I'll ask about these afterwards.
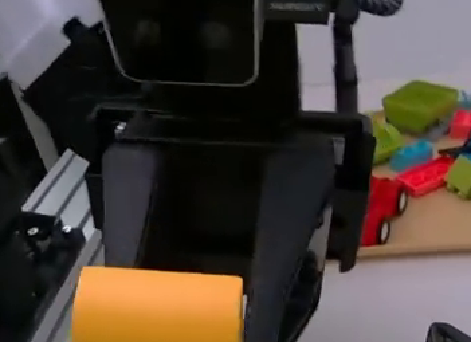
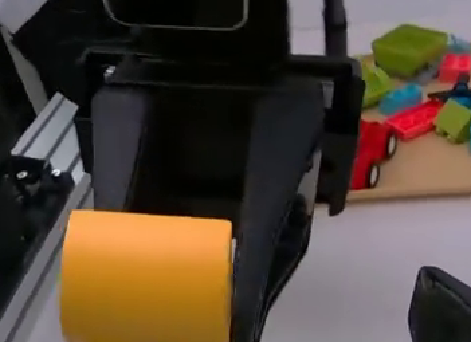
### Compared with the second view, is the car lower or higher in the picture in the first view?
lower

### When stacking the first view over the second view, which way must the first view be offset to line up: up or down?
up

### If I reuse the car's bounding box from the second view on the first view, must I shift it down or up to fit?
down

